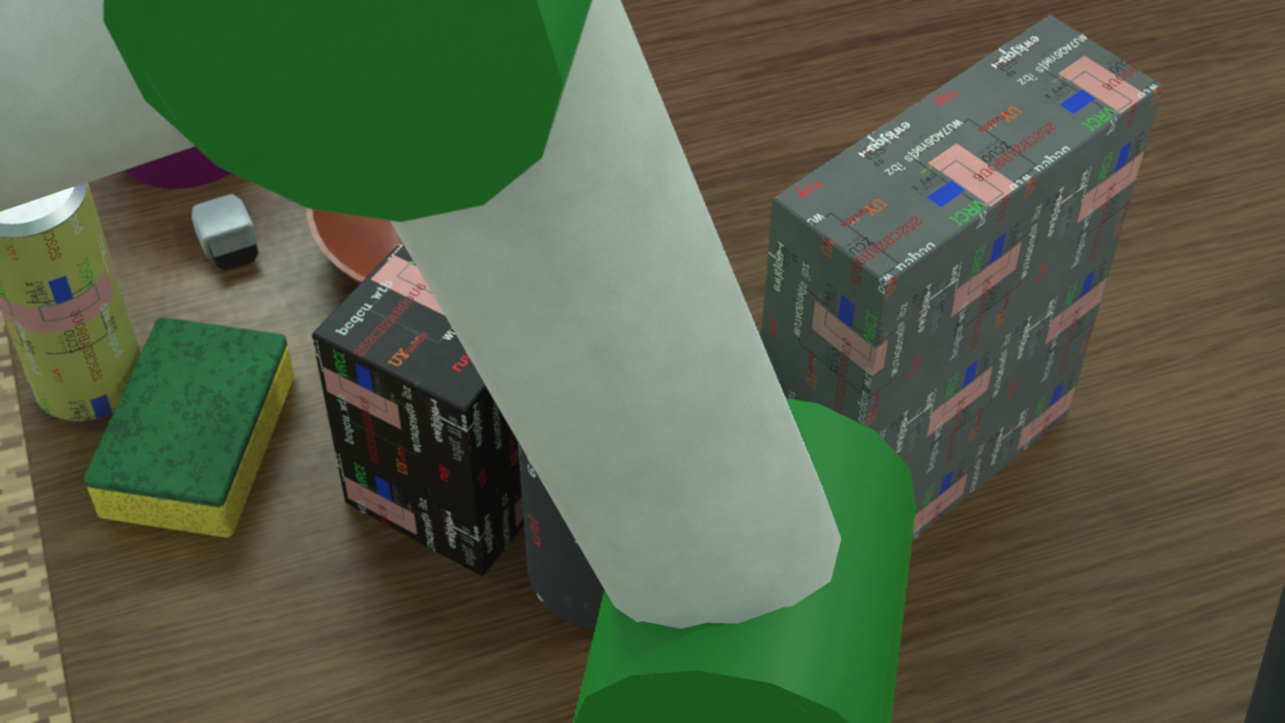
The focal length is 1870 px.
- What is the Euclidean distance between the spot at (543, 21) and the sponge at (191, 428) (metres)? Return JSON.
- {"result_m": 0.534}
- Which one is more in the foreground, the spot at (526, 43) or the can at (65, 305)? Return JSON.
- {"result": "spot at (526, 43)"}
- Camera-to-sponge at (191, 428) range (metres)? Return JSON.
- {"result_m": 0.849}
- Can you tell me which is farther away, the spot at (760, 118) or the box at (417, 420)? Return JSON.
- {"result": "spot at (760, 118)"}
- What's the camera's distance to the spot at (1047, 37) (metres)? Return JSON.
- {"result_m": 0.751}
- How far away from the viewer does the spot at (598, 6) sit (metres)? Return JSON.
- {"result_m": 0.415}
